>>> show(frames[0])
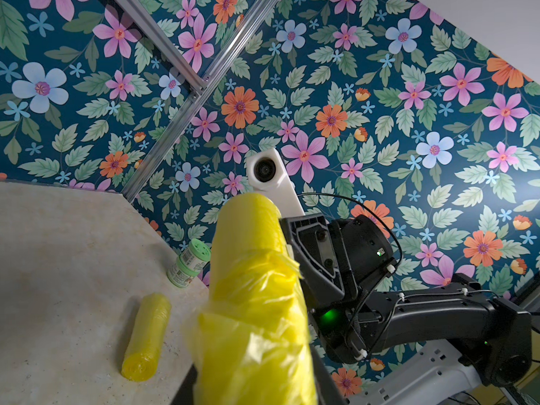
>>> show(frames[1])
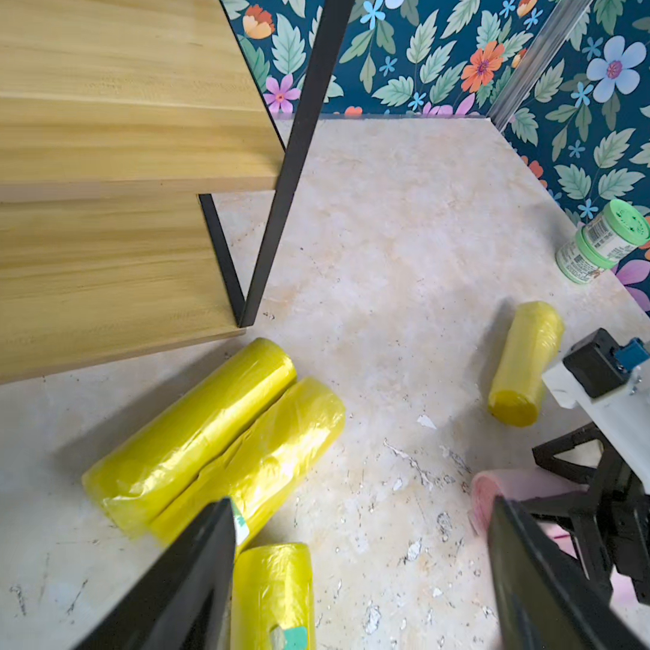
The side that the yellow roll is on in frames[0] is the left.
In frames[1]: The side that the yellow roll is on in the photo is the left.
